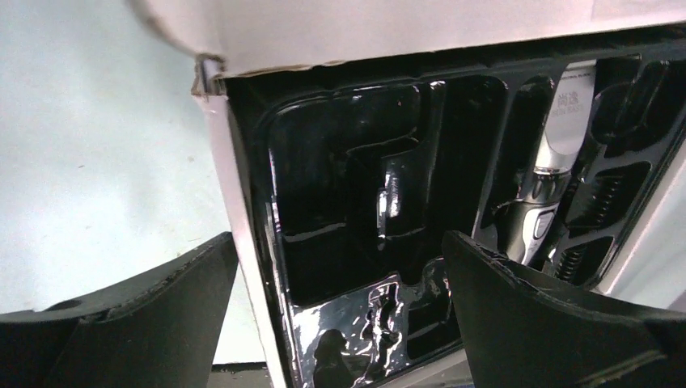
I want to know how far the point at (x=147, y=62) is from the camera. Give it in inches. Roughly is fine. 5 in
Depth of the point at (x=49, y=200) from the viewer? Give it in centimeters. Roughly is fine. 14 cm
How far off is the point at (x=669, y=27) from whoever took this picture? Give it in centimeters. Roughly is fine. 17 cm
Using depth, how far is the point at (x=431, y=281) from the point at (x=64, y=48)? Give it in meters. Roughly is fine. 0.19 m
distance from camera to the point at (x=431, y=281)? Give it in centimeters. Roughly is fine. 20 cm
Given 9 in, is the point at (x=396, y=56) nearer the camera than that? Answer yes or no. yes
